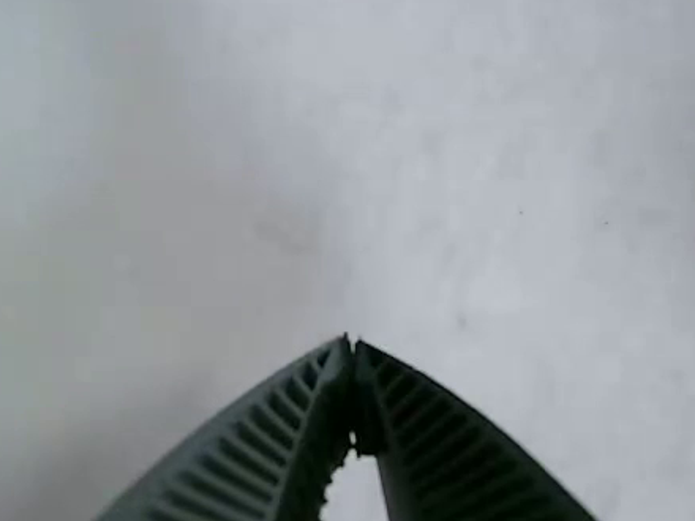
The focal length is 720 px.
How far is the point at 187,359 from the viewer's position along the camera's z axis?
167 millimetres

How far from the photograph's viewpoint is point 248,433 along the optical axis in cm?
10.4

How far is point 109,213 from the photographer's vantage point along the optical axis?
17.0cm

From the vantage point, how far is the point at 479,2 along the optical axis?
16.1cm

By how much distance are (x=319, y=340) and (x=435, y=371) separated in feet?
0.088

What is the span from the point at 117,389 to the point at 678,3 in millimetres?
154

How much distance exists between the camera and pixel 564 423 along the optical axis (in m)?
0.157

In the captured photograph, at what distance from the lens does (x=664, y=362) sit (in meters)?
0.155

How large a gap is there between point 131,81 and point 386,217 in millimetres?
68

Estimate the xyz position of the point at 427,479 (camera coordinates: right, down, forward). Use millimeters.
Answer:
(11, 30, 99)

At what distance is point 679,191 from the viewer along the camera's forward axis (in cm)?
15.5

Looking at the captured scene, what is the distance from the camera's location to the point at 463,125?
16.1 centimetres

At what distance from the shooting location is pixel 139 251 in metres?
0.169

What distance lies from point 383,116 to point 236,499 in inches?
3.80

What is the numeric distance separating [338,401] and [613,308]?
2.77 inches

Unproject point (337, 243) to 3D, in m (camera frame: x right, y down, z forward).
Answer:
(-0.002, -0.004, 0.164)

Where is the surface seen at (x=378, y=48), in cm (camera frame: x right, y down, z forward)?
(0.7, -4.9, 16.3)

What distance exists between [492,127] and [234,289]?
6.9cm
